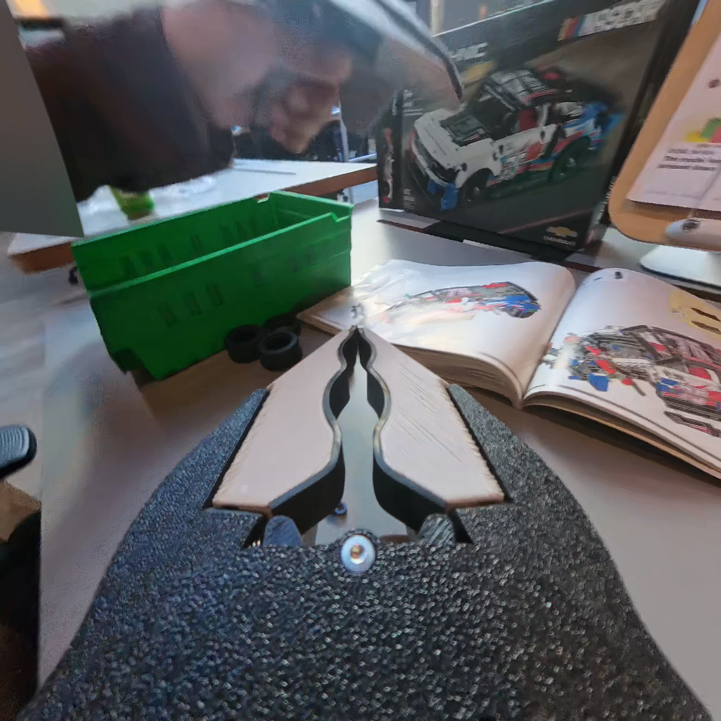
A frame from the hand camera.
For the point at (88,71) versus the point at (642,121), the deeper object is the point at (642,121).
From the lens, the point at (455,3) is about 182 inches away.
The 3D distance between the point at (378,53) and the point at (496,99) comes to 15 inches.
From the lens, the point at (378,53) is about 7 inches away.
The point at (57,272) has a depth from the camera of 111 inches.
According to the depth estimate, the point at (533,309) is 11 inches from the camera.
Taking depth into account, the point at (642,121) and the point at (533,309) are 11 inches apart.
